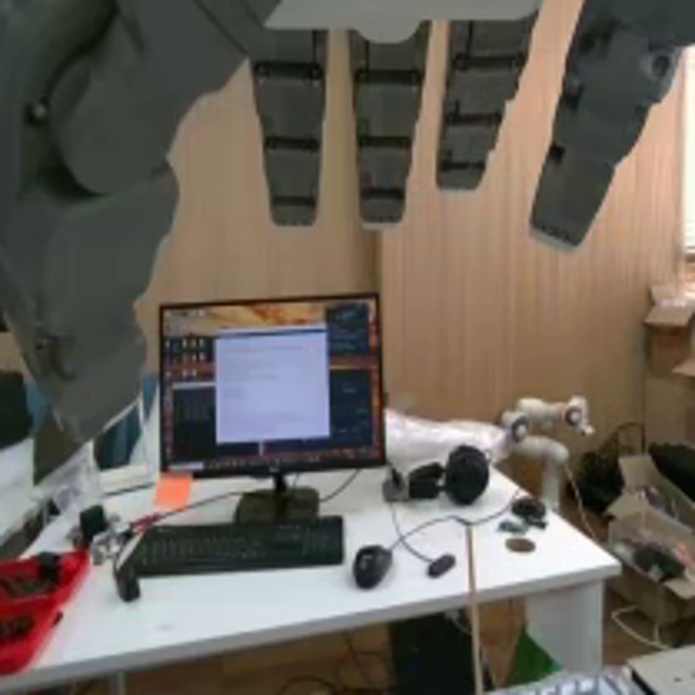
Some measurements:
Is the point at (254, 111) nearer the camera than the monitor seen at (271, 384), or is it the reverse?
the monitor seen at (271, 384)
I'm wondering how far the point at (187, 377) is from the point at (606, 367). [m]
~2.86 m
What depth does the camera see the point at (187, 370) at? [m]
~1.10 m
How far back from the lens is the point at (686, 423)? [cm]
~273 cm
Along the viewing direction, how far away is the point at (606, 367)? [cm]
~301 cm
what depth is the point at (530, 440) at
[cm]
~265 cm
